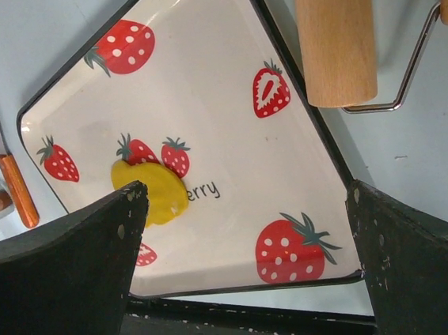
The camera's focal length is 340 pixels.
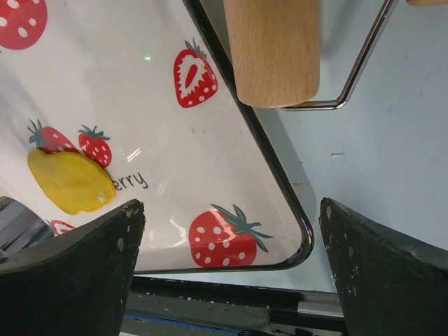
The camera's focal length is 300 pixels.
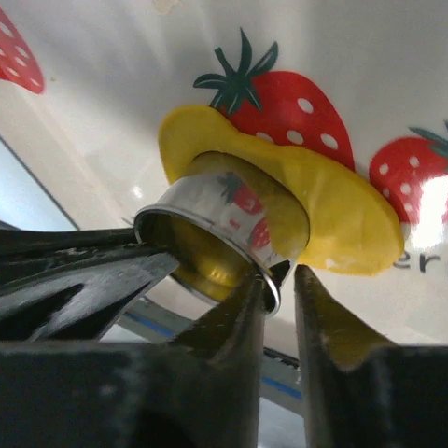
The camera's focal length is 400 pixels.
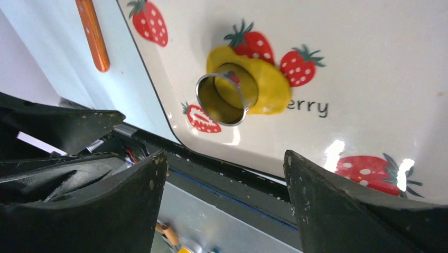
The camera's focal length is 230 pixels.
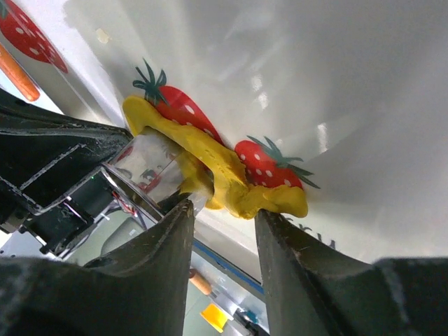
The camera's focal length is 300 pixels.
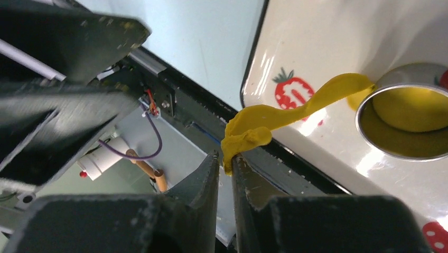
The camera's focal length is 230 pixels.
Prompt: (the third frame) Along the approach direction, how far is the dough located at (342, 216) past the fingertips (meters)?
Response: about 0.008 m

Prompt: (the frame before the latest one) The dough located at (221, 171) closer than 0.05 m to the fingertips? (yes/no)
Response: yes

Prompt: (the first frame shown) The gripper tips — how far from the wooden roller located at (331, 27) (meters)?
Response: about 0.091 m

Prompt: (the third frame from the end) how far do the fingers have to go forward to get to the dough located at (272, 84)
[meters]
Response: about 0.091 m

